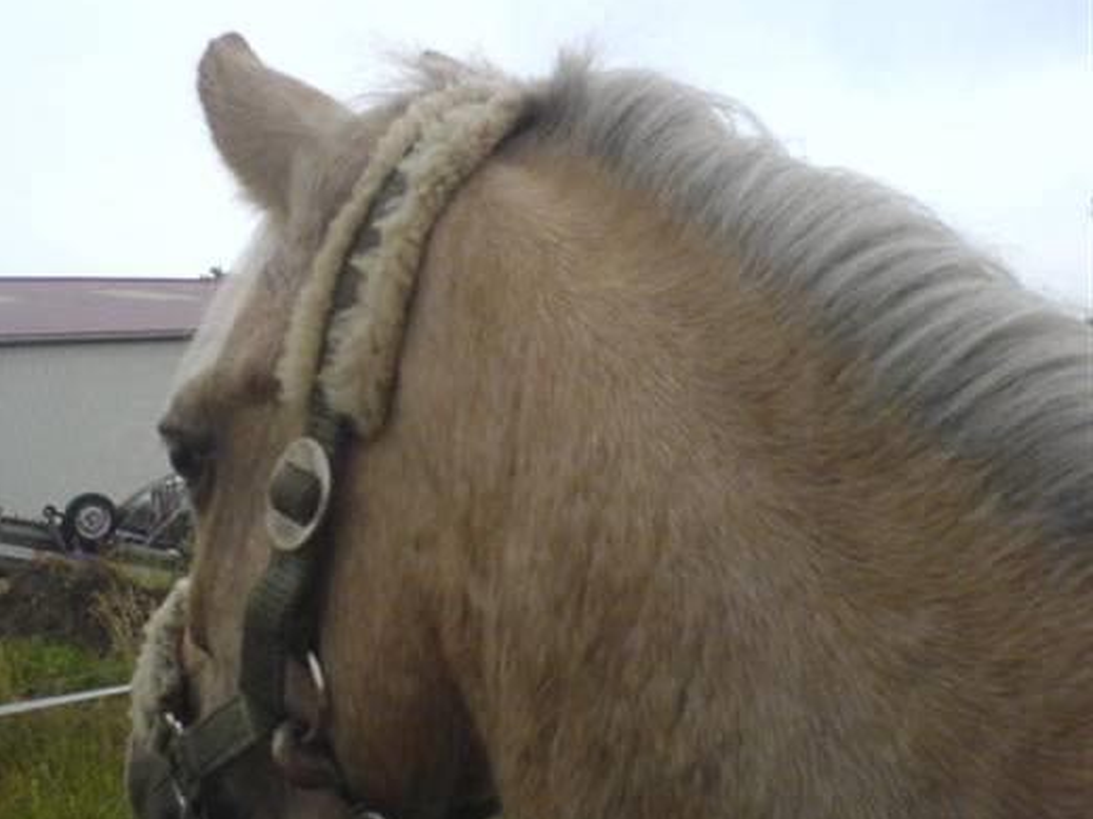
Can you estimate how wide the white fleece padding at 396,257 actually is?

0.2 feet

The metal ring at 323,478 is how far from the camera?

4.2 feet

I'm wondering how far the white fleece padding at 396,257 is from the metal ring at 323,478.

0.5 feet

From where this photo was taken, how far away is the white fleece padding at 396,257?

4.2 feet

